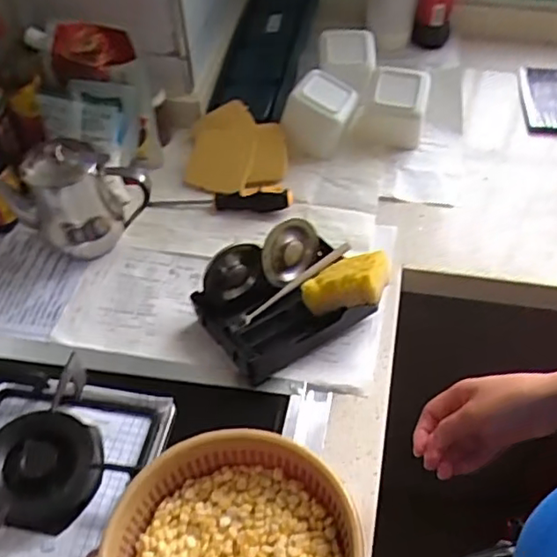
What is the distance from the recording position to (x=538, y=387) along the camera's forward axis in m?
0.497

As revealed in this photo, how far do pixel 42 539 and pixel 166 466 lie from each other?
142 mm

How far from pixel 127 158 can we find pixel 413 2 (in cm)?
61.3

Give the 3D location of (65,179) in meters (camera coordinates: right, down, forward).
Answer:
(-0.249, -0.115, 0.752)

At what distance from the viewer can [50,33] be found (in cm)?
78.0

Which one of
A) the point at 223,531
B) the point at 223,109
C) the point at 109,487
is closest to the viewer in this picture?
the point at 223,531

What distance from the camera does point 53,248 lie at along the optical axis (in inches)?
31.45

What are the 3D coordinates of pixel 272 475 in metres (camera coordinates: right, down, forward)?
(-0.006, 0.183, 0.564)

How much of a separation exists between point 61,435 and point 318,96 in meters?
0.583

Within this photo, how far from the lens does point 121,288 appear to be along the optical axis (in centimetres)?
78.0

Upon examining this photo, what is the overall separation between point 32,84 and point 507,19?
82.4 centimetres

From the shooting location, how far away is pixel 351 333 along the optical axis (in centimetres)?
73.6

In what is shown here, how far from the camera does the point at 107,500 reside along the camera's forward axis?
0.592 meters

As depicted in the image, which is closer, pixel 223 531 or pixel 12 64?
pixel 223 531

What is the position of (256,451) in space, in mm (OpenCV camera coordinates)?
(-20, 160, 565)

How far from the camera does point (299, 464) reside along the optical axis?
542 mm

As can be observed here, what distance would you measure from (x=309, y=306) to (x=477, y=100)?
566 millimetres

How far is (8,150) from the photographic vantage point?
31.77 inches

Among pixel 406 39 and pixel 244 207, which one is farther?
pixel 406 39

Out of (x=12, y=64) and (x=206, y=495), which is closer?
(x=206, y=495)

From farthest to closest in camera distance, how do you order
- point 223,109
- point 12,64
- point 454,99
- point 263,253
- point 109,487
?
point 454,99
point 223,109
point 12,64
point 263,253
point 109,487

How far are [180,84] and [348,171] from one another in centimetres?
29.7

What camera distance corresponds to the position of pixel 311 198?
88.1 cm
